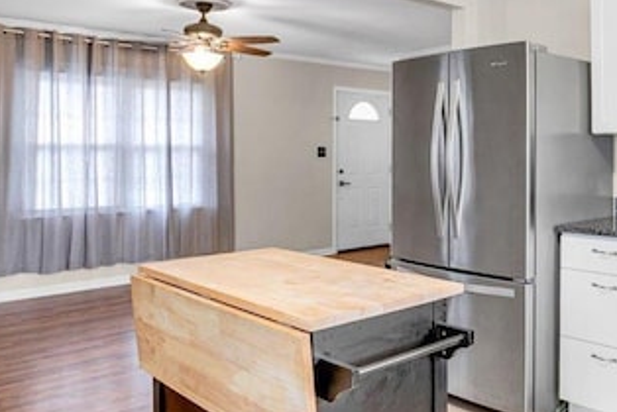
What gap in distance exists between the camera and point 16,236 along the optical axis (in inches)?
226

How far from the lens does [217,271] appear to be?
189 centimetres

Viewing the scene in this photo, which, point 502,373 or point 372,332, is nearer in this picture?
point 372,332

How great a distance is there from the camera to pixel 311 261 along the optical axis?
6.50 feet

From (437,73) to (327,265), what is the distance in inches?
64.5

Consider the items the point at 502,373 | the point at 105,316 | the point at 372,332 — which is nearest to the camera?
the point at 372,332

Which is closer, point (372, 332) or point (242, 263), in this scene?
point (372, 332)

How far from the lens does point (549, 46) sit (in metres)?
3.48

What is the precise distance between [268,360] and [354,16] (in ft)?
14.2

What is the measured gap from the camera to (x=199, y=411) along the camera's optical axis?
6.16ft

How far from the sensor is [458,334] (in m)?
1.51

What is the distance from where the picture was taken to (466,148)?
2969mm

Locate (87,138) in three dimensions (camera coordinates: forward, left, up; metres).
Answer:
(6.01, 2.08, 0.68)

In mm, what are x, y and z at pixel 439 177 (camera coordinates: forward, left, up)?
(3114, -705, 156)

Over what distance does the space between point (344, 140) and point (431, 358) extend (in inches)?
257

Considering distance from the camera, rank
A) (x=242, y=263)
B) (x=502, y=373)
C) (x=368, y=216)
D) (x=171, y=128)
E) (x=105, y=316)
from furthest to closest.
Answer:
(x=368, y=216)
(x=171, y=128)
(x=105, y=316)
(x=502, y=373)
(x=242, y=263)

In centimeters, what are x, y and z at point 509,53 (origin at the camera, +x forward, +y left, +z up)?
(274, -98, 74)

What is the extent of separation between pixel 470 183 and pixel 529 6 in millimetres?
1446

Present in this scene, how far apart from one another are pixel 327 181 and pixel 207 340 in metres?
6.20

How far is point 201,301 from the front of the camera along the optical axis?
5.50 ft

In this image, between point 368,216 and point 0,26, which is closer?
point 0,26

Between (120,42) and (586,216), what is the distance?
4.80 metres

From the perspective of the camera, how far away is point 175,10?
517cm
